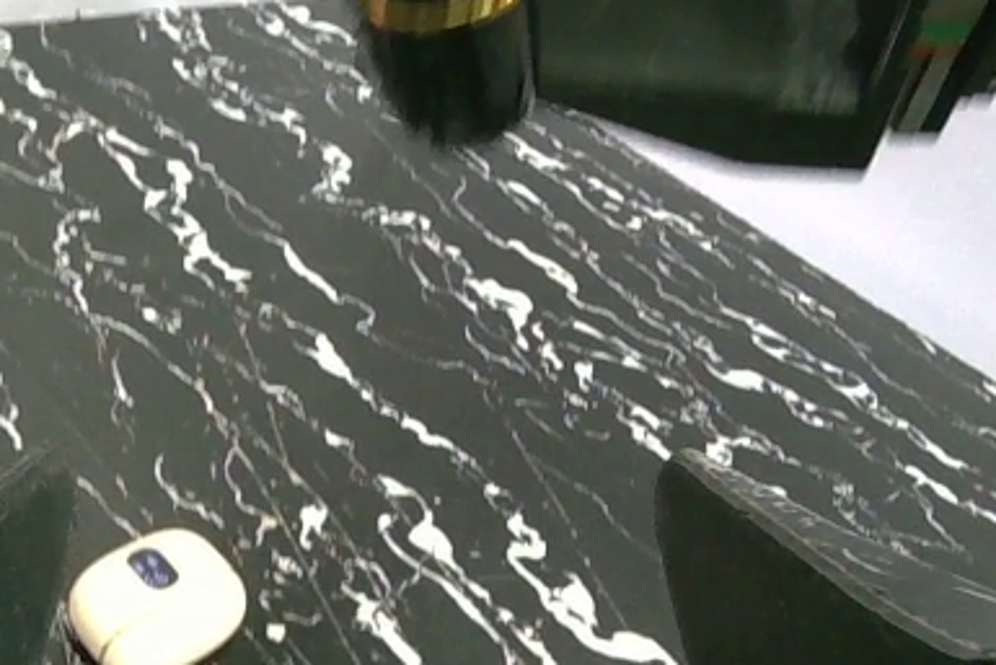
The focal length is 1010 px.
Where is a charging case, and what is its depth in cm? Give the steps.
Position in the image: (159, 604)
Edge pixels: (83, 643), (231, 569)
Span in pixels = sqrt((231 - 83)^2 + (643 - 569)^2) = 165 px
Real span ≈ 5.2 cm
Distance from the camera = focal length * real span / span in pixels = 1010 * 5.2 / 165 = 31.8 cm
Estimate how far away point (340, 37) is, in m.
0.772
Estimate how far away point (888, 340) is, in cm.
63.8
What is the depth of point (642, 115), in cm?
16.0
